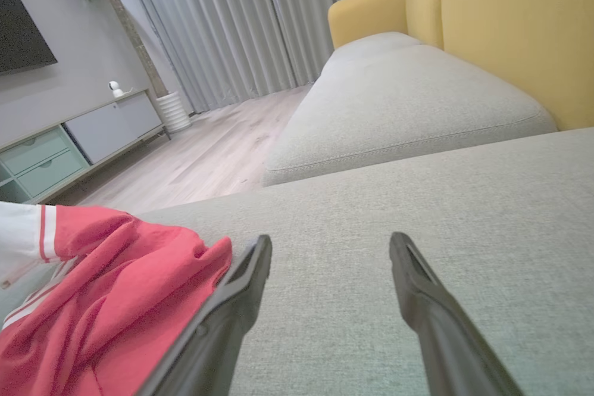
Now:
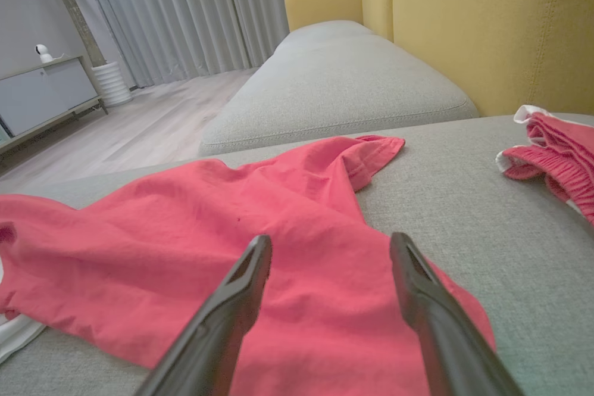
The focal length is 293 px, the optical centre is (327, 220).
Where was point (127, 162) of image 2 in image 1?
[190, 184]
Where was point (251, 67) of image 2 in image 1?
[297, 86]
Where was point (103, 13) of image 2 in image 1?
[165, 49]
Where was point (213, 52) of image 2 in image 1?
[262, 75]
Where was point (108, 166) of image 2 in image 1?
[174, 188]
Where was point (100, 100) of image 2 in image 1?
[164, 128]
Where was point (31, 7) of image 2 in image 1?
[104, 48]
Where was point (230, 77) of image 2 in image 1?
[278, 97]
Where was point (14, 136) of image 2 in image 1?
[93, 164]
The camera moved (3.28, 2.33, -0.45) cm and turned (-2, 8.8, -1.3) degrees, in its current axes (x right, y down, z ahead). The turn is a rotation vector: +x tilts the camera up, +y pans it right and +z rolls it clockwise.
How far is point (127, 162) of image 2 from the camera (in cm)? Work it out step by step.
Match in image 1: (190, 184)
Lens distortion: small
With the camera's turn undone = (190, 184) rotated by (2, -8.8, 1.3) degrees = (131, 166)
Shift in x = 131 − 127 = 4 px, too small to triangulate
Estimated depth ≈ 151.0 cm
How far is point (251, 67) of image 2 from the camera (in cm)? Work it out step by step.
Match in image 1: (297, 86)
Lens distortion: small
With the camera's turn undone = (297, 86) rotated by (2, -8.8, 1.3) degrees = (253, 68)
Shift in x = 253 − 251 = 2 px, too small to triangulate
Estimated depth ≈ 334.7 cm
